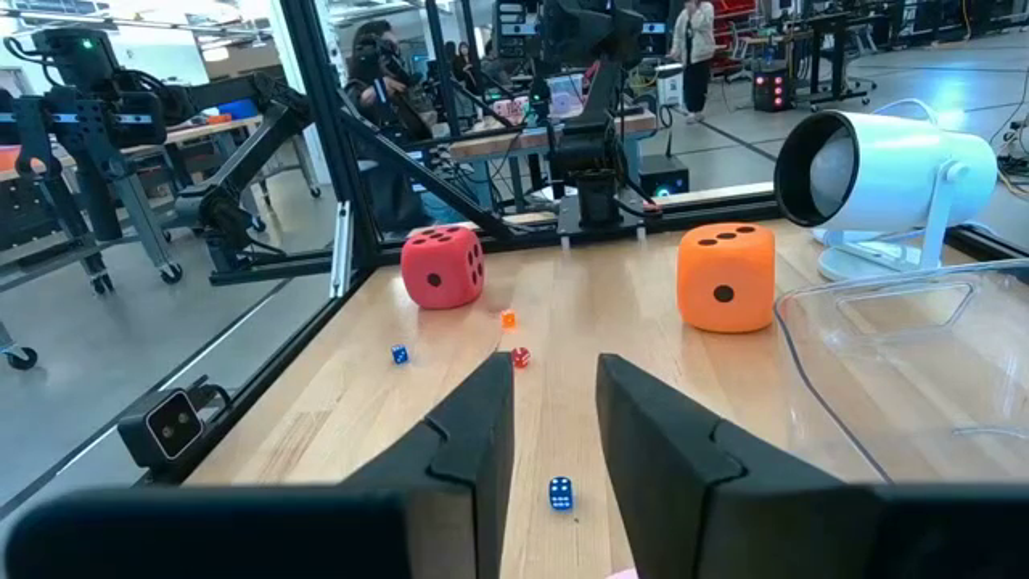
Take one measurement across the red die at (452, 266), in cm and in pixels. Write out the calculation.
Real span ≈ 9.9 cm
Opposite edges: (401, 266), (483, 266)
Apparent span = 483 − 401 = 82 px
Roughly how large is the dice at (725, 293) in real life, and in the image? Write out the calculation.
Real span ≈ 10.0 cm
Opposite edges: (725, 224), (725, 332)
Apparent span = 332 − 224 = 108 px
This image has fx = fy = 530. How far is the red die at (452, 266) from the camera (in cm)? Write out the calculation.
Distance from the camera = focal length × real span / apparent span = 530 × 9.9 / 82 = 64.0 cm
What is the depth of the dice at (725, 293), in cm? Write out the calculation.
Distance from the camera = focal length × real span / apparent span = 530 × 10.0 / 108 = 49.1 cm
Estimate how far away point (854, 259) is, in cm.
53.8
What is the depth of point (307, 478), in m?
0.39
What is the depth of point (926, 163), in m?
0.44
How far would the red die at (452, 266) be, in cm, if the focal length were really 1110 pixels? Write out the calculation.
Distance from the camera = focal length × real span / apparent span = 1110 × 9.9 / 82 = 134.0 cm
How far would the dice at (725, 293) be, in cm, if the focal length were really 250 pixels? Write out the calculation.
Distance from the camera = focal length × real span / apparent span = 250 × 10.0 / 108 = 23.1 cm
